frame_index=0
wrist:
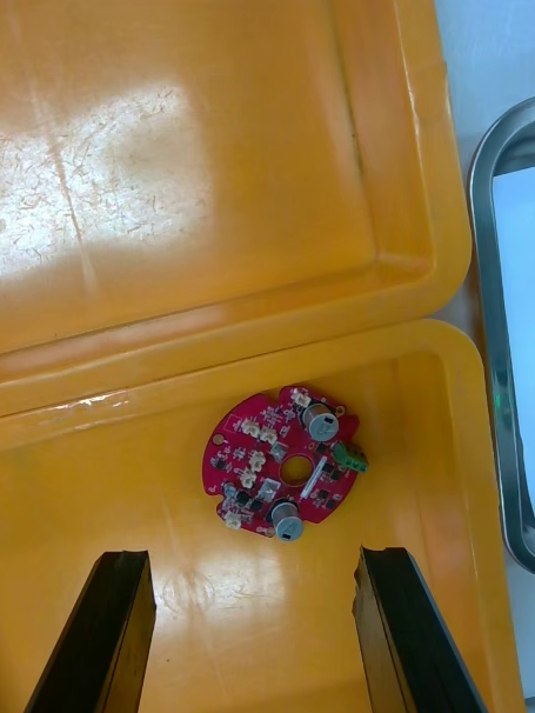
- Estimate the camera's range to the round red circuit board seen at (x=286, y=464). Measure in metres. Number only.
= 0.271
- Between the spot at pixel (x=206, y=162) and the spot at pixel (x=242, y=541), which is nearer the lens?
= spot at pixel (x=206, y=162)
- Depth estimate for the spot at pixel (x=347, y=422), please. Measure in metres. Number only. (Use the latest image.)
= 0.265
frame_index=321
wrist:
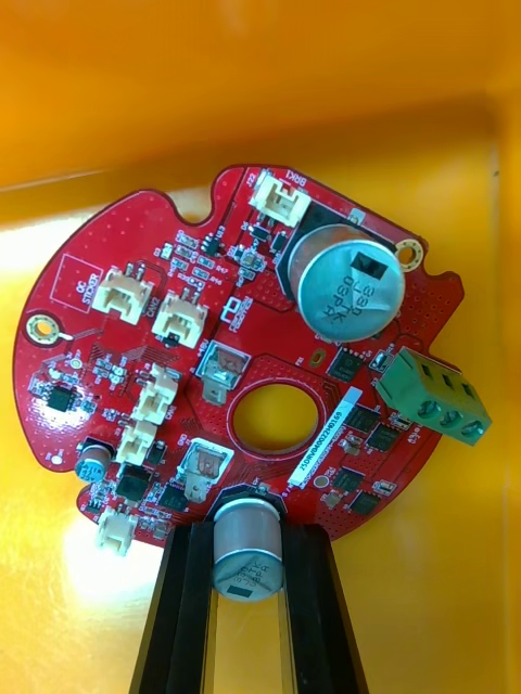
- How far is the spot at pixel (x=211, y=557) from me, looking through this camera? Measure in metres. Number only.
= 0.090
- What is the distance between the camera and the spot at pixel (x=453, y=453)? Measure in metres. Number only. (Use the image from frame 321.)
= 0.106
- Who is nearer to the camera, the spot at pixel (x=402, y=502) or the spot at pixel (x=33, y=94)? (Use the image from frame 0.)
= spot at pixel (x=33, y=94)
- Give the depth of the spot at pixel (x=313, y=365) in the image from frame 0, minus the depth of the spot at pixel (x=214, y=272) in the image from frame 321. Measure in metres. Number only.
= 0.109
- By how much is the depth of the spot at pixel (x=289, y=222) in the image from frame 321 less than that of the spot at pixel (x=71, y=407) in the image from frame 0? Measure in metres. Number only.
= 0.113
